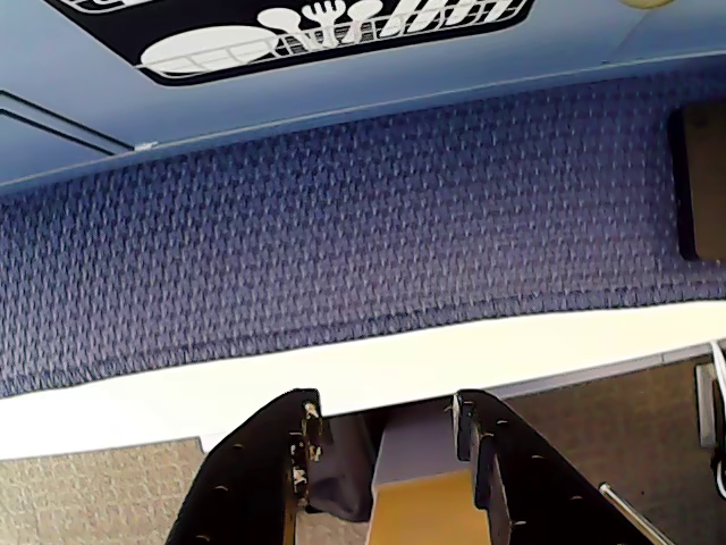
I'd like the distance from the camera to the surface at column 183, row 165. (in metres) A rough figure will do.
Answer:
Around 0.35 metres
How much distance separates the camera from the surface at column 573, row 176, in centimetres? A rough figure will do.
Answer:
Around 34 centimetres
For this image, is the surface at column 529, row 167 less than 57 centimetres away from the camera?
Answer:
Yes
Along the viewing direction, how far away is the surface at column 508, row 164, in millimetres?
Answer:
Around 339 millimetres
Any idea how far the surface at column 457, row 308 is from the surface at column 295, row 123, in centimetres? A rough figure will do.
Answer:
Around 11 centimetres
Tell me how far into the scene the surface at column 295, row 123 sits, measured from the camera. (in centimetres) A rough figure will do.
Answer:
Around 34 centimetres
